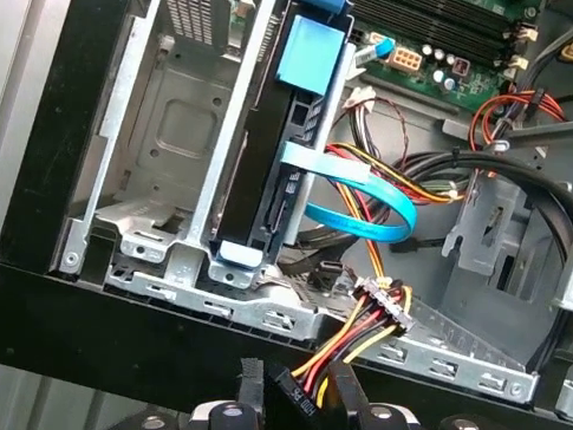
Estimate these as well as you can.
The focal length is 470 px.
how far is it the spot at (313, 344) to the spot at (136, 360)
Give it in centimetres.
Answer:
6.5 centimetres
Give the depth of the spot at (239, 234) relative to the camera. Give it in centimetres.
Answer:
Close to 18.5 centimetres.
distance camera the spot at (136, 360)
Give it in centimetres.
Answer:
16.4 centimetres.
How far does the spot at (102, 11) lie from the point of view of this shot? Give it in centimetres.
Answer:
About 15.2 centimetres.
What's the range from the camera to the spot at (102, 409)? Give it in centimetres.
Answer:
About 33.5 centimetres.
